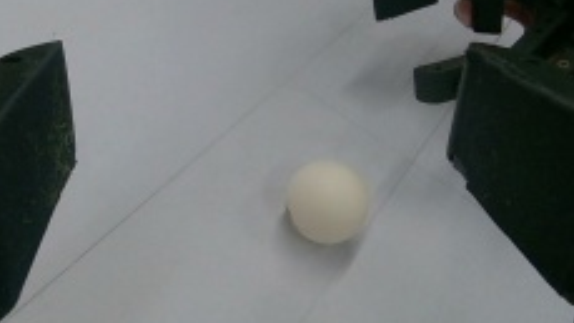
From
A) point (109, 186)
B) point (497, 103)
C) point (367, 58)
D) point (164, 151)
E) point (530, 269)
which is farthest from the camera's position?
point (367, 58)

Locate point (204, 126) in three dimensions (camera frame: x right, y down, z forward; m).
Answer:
(-0.047, -0.020, 0.304)

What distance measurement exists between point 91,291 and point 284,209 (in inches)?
4.14

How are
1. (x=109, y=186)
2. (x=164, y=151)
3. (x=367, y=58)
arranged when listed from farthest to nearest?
(x=367, y=58), (x=164, y=151), (x=109, y=186)

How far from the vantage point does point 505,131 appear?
0.326ft

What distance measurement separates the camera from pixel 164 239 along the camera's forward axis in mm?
253

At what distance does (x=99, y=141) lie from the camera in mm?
275

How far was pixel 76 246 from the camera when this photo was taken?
23.6 cm

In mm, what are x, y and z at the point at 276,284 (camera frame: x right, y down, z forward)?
(-5, 57, 257)

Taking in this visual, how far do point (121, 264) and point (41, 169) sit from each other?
0.512 ft

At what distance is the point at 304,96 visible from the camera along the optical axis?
347 millimetres

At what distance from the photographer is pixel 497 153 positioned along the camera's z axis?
0.334ft

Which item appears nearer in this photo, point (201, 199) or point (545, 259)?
point (545, 259)

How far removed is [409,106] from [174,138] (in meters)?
0.165

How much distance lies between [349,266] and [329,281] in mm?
15

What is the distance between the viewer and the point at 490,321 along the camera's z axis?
28.1 centimetres

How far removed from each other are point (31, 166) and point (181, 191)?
0.611 ft

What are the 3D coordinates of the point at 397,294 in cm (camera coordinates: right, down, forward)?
(5.2, 6.4, 27.5)

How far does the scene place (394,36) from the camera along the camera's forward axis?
0.422 meters

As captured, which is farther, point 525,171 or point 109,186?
point 109,186

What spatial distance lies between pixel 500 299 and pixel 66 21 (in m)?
0.292

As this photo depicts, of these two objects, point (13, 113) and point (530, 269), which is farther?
point (530, 269)

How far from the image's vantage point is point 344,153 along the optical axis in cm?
32.5
